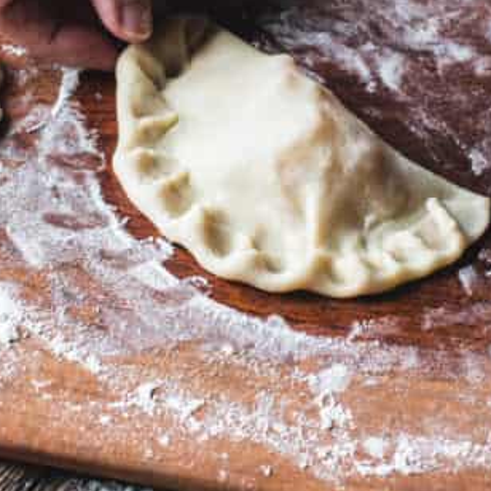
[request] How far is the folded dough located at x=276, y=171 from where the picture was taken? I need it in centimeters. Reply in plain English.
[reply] The folded dough located at x=276, y=171 appears at a camera distance of 88.1 cm.
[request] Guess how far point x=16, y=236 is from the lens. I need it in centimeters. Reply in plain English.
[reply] The estimated depth of point x=16, y=236 from the camera is 86.2 cm.
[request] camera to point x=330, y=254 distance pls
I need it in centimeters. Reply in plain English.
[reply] Along the camera's viewing axis, point x=330, y=254 is 85.5 cm out.
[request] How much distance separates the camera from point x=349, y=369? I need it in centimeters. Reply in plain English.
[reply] The z-distance from the camera to point x=349, y=369 is 82.2 cm.
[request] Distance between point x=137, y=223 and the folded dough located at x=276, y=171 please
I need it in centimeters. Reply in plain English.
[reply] The distance separating point x=137, y=223 and the folded dough located at x=276, y=171 is roughly 5.6 cm.
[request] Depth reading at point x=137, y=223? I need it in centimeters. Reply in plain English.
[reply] In camera coordinates, point x=137, y=223 has a depth of 86.8 cm.
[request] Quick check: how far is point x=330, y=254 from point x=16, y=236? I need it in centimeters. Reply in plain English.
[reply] Straight-line distance, point x=330, y=254 to point x=16, y=236: 11.5 cm.
